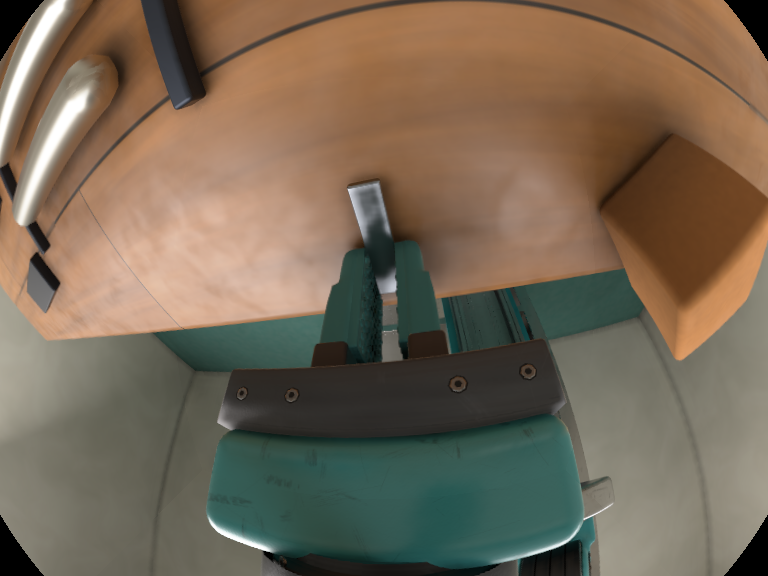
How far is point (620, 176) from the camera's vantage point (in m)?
0.086

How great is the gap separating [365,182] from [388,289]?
57mm

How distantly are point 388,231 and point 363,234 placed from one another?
11 mm

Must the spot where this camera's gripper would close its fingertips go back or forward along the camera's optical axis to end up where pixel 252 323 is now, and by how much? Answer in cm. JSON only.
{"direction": "forward", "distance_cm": 126.7}

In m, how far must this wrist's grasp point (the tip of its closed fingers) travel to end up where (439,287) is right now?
0.029

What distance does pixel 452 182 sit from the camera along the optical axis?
98 millimetres

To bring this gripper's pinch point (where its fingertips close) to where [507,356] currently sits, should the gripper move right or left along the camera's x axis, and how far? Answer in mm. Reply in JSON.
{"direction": "right", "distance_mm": 29}

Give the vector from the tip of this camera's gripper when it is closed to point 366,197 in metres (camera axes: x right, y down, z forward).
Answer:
(-0.009, -0.029, -0.032)

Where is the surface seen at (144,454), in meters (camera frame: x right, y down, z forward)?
(-1.768, 1.229, 1.136)

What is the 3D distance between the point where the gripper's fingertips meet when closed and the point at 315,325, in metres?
1.332

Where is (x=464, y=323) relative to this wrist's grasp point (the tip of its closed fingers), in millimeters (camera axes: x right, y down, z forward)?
(211, 100, 555)

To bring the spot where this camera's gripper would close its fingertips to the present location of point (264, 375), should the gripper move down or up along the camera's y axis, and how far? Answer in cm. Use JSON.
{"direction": "down", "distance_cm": 3.2}

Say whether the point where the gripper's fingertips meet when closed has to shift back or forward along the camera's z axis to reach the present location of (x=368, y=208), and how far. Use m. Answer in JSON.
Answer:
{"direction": "back", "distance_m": 0.028}

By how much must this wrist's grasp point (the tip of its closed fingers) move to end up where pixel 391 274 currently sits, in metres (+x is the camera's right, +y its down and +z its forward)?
(0.002, 0.000, -0.004)

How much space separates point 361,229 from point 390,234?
1.2 cm

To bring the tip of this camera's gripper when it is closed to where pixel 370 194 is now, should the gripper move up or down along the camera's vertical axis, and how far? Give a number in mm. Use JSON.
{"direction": "up", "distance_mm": 29}

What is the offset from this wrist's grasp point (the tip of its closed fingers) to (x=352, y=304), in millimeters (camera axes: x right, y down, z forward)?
(-13, 12, -36)

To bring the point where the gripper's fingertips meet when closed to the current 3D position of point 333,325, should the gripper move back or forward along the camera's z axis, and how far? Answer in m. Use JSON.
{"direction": "back", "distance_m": 0.042}

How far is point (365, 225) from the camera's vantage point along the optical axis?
4.27 inches

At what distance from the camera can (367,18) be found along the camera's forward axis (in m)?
0.055
